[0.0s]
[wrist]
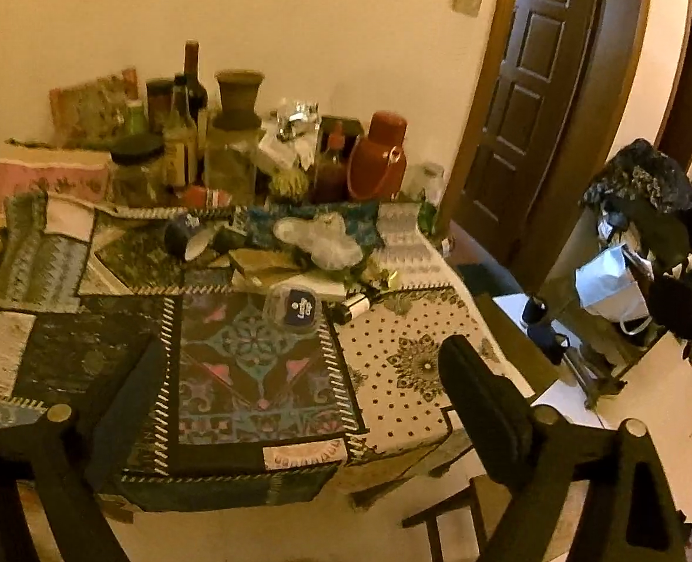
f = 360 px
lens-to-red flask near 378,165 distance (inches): 23.4
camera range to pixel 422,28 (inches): 28.5
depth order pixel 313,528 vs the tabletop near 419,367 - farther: pixel 313,528
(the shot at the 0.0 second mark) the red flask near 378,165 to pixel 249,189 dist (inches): 9.0
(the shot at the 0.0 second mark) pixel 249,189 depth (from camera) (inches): 23.7
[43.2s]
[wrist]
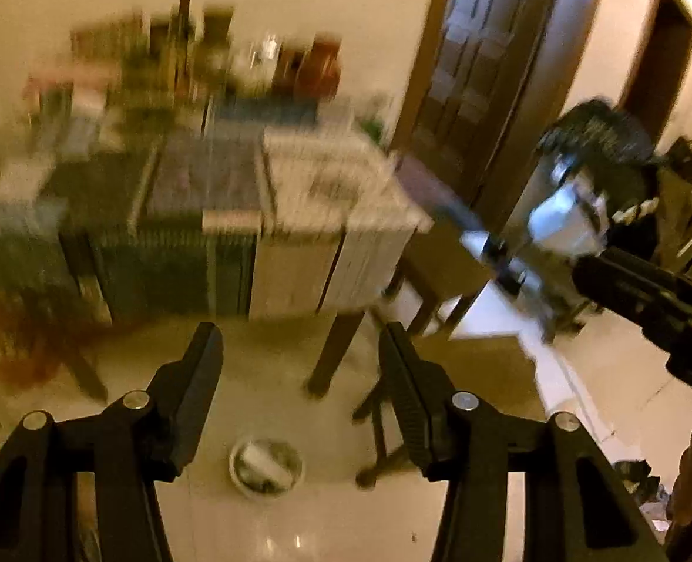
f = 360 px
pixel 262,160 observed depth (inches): 24.0
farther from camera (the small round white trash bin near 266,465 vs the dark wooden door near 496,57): dark wooden door
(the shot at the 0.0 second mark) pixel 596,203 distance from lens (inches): 49.4
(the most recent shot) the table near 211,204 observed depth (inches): 19.7
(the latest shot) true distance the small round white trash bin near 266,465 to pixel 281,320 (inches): 21.8
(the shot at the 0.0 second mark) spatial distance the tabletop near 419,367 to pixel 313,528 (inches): 28.0
